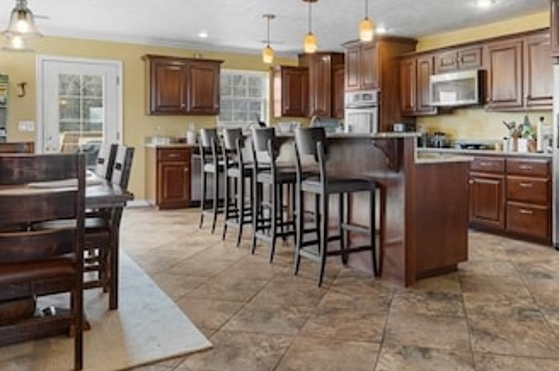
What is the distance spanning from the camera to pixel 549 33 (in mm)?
4516

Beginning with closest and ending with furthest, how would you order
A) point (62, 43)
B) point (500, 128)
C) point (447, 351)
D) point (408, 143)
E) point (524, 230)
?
1. point (447, 351)
2. point (408, 143)
3. point (524, 230)
4. point (500, 128)
5. point (62, 43)

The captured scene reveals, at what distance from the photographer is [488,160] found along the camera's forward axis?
4990mm

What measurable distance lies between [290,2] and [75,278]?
144 inches

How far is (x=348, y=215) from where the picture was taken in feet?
13.3

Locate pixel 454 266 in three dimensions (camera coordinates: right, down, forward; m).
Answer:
(1.39, 0.63, 3.74)

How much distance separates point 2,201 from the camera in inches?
84.8

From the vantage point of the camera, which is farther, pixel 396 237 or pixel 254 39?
pixel 254 39

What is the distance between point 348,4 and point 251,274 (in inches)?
117

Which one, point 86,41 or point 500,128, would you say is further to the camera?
point 86,41

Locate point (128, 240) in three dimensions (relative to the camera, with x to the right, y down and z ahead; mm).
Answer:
(-1464, 524, 5140)

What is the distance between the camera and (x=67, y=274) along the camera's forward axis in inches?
91.9

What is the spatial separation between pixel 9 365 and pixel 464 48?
17.3 ft

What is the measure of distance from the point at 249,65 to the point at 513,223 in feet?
16.2

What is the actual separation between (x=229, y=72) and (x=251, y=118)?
853 mm

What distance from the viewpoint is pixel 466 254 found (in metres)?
3.76

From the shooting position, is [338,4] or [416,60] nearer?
[338,4]

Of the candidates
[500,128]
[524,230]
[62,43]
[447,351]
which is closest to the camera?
[447,351]

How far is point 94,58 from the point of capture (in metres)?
6.99

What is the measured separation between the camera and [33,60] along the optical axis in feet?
22.0

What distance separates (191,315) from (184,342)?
1.27ft

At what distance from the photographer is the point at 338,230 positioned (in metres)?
4.24

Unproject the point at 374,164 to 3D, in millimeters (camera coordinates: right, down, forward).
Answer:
(751, -173, 3705)
